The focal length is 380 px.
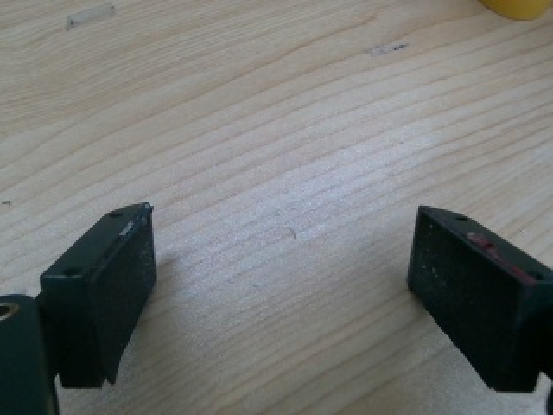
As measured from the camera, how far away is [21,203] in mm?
112

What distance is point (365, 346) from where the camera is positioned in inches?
4.00

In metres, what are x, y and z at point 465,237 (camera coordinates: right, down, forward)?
(0.038, 0.006, 0.078)

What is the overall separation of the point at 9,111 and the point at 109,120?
1.47 inches

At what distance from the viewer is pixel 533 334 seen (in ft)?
0.219

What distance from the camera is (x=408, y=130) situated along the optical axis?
0.454 ft

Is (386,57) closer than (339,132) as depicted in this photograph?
No

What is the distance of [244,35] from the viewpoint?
15.6cm

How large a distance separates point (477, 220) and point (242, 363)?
8.5 centimetres

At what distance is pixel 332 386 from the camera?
96 mm

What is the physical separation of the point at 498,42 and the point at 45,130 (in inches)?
7.24

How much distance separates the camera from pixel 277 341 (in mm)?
100

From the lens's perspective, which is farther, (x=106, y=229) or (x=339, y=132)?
(x=339, y=132)

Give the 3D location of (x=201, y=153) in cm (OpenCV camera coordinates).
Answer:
(-2.6, -1.9, 12.6)

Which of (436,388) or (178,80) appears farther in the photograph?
(178,80)

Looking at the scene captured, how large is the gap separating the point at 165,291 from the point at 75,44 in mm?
113

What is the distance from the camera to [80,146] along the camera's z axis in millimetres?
124

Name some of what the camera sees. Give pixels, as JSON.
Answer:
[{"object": "yellow dish", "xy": [517, 9]}]
